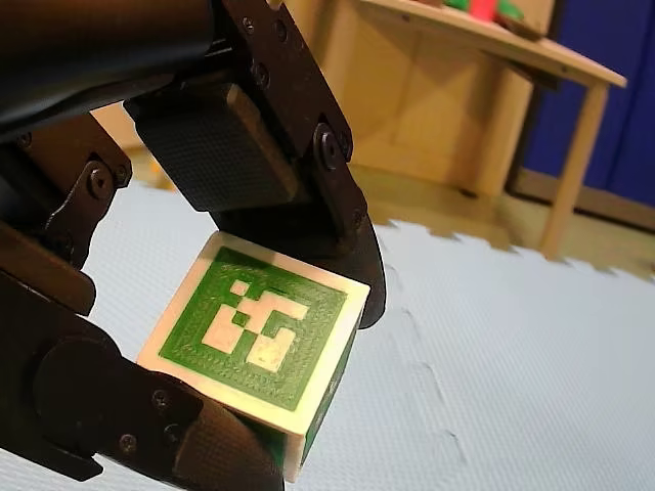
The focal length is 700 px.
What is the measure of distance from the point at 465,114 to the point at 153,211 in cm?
205.6

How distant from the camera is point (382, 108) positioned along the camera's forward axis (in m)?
2.310

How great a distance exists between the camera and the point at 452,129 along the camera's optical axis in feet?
7.688

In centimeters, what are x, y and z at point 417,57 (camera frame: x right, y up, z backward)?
(47.6, 76.1, -221.6)

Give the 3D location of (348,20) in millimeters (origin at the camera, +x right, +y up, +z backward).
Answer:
(169, 619, -1541)

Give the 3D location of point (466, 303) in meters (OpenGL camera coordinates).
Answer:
(0.127, -0.015, -0.452)

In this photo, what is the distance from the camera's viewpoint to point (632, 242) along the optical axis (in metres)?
2.435

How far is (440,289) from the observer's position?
1.508ft

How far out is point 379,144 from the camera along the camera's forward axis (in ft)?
7.789

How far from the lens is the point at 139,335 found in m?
0.343

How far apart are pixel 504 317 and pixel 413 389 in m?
0.129

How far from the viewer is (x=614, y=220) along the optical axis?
2610mm

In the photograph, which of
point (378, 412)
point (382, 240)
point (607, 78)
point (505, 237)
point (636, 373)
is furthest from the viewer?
point (505, 237)

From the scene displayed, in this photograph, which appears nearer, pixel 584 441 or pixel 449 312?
pixel 584 441

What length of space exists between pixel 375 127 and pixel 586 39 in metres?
0.900

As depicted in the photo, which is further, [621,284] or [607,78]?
[607,78]

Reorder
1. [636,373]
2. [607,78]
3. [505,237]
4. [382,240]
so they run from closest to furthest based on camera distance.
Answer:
[636,373], [382,240], [607,78], [505,237]

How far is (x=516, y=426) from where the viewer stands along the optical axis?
33.6 centimetres

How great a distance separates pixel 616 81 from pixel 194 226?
4.787 feet

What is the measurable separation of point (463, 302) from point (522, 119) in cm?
210.5

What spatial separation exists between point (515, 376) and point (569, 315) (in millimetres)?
123

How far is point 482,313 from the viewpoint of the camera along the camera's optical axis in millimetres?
443

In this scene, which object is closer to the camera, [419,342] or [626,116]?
[419,342]
